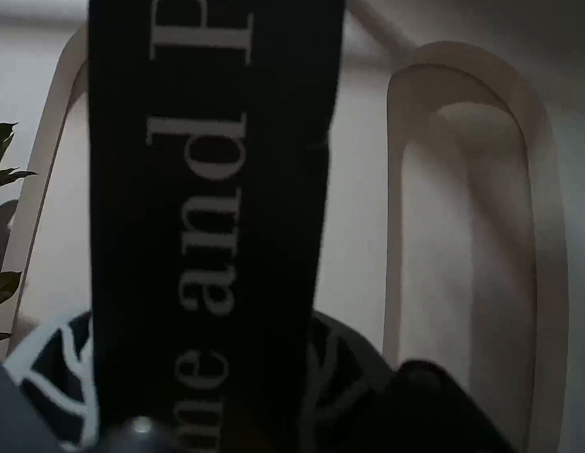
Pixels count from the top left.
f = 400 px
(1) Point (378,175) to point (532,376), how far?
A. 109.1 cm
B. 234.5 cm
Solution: A.
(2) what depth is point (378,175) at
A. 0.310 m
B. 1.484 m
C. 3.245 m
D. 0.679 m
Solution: B.
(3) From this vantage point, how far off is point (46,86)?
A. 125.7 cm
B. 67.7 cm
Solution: A.
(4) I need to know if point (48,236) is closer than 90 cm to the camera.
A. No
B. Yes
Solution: A.
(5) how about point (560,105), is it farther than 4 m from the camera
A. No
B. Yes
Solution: A.
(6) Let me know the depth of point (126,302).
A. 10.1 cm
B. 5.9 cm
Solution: B.
